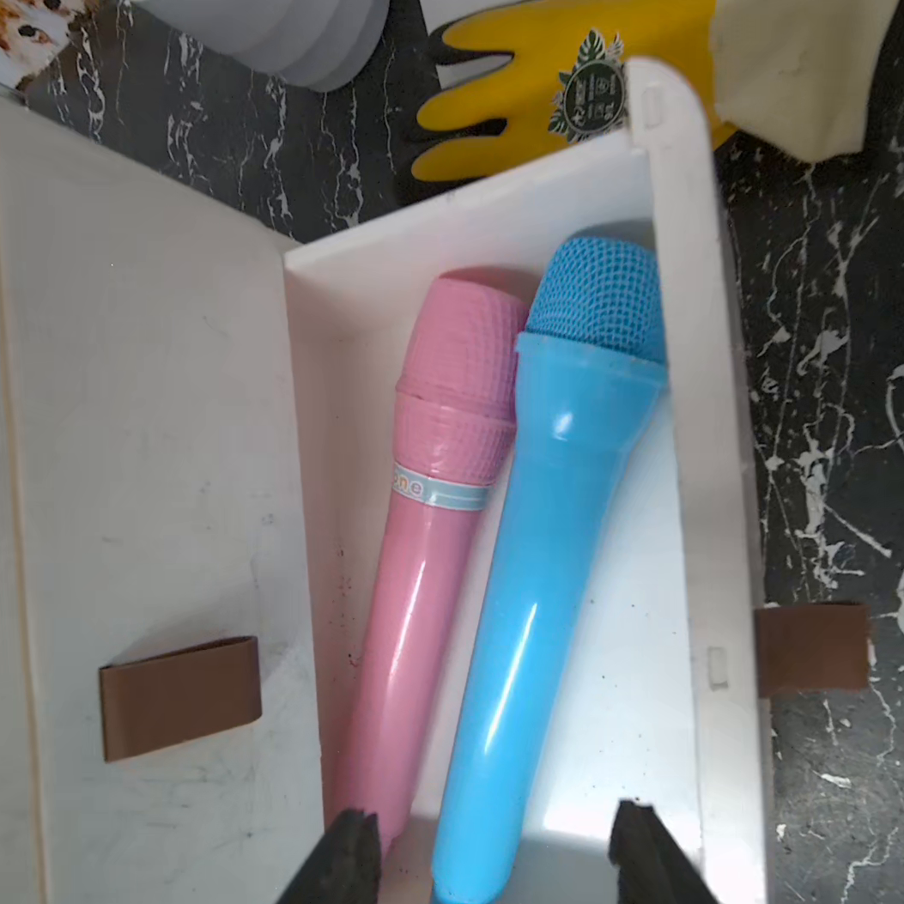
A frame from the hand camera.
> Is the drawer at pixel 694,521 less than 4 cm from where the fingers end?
nope
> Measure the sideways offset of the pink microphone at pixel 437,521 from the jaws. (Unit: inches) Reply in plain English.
The side offset from the fingertips to the pink microphone at pixel 437,521 works out to 0.9 in left.
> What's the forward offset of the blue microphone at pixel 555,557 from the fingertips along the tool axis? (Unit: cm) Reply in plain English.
Counting only the direction the gripper points, the blue microphone at pixel 555,557 is ahead of the jaw tips by 9.8 cm.
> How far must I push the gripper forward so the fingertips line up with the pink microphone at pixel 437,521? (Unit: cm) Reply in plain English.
The pink microphone at pixel 437,521 lies ahead of the gripper tips, along the gripper axis, by 12.0 cm.
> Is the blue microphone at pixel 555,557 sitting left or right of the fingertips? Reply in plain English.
From the hand's current position, the blue microphone at pixel 555,557 is to the right.
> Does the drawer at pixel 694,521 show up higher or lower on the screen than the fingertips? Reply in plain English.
In the frame, the drawer at pixel 694,521 appears higher than the fingertips.
